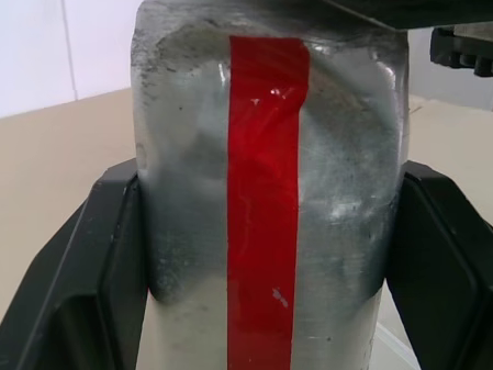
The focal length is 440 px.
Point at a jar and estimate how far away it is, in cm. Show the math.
Position in the image: (270, 243)
Opposite edges: (138, 168), (400, 174)
Apparent size = √((400 - 138)² + (174 - 168)²) = 262 px
Real size ≈ 4.6 cm
Depth = focal length · real size / apparent size = 440 · 4.6 / 262 = 7.7 cm
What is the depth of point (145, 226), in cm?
8.2
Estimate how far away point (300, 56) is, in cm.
6.3
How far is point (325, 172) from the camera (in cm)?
6.8
